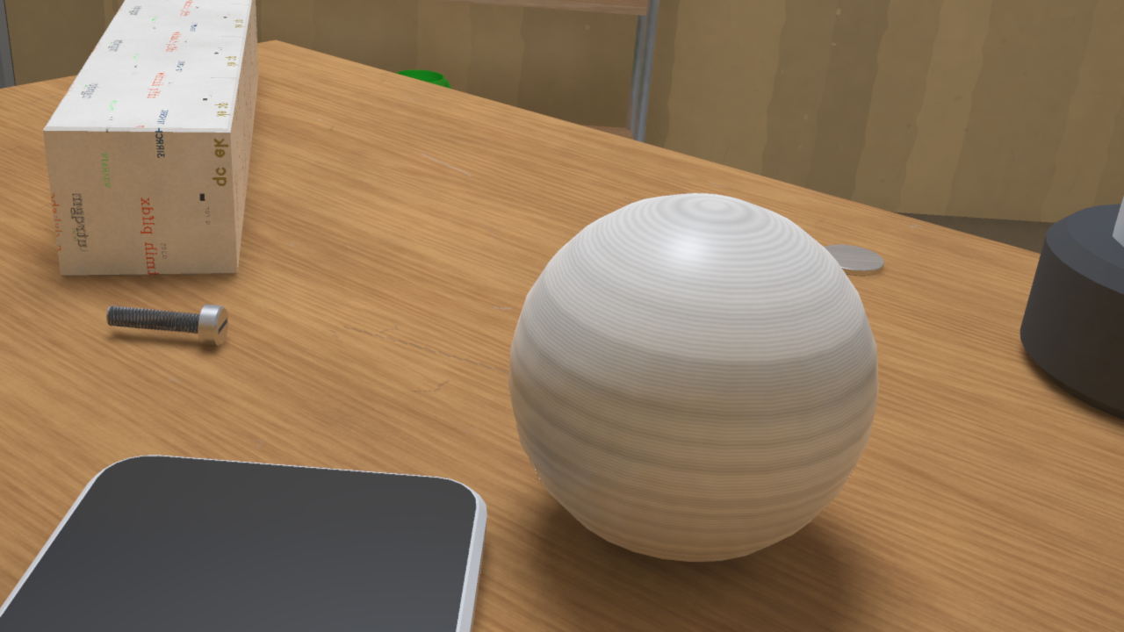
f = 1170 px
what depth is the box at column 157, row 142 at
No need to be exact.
29 cm.
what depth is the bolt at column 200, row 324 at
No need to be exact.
27 cm.
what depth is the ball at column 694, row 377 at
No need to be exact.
18 cm.
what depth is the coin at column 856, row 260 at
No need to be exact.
35 cm.
